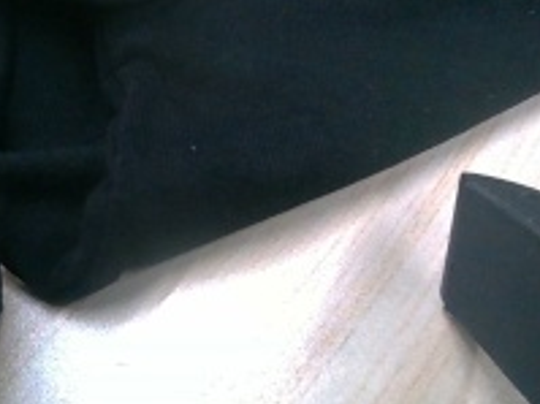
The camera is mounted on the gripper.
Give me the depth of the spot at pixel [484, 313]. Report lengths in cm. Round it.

9

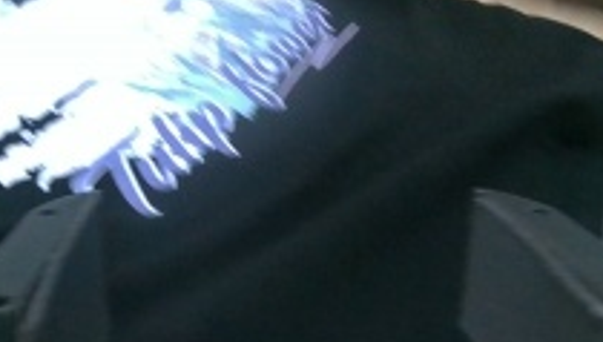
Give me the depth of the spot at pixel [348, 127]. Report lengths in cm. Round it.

29

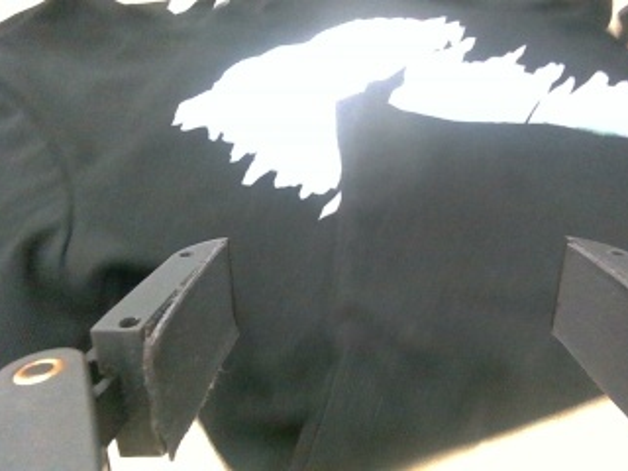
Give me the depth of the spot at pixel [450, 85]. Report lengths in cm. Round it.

24

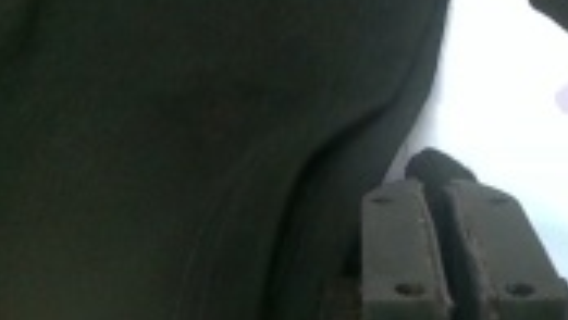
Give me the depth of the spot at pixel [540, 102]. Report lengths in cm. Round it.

15

